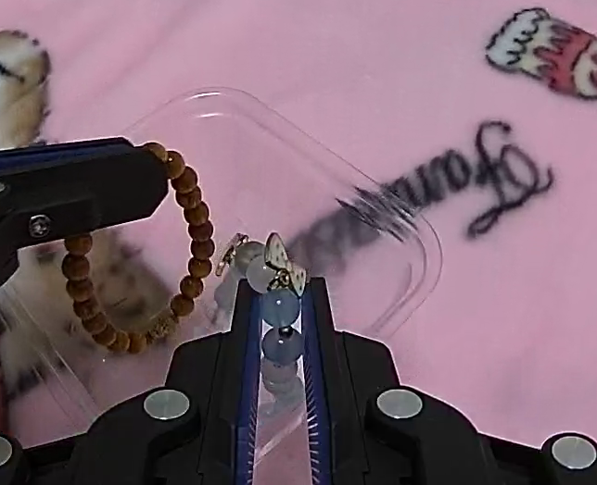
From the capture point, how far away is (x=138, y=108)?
28.6 centimetres

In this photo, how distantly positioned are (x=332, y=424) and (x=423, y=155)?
0.20 meters

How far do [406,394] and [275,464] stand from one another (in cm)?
10.8

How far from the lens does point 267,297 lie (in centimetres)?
12.0

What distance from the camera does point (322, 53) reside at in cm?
32.2

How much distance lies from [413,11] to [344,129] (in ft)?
0.45

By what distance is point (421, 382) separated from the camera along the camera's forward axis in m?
0.20

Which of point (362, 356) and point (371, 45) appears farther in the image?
point (371, 45)

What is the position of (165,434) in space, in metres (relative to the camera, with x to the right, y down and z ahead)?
(-0.019, 0.028, 0.077)

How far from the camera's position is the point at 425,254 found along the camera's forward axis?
0.23 meters

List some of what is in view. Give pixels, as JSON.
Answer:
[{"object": "clear plastic tray", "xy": [379, 220]}]

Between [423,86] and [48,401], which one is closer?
[48,401]

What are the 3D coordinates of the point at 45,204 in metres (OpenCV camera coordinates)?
(-0.054, -0.007, 0.113)

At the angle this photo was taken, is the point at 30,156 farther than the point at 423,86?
No

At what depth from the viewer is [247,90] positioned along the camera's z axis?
299 mm

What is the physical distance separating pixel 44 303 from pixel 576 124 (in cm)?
27.5

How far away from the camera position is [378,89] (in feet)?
0.98

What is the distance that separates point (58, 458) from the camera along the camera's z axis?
7.5 centimetres
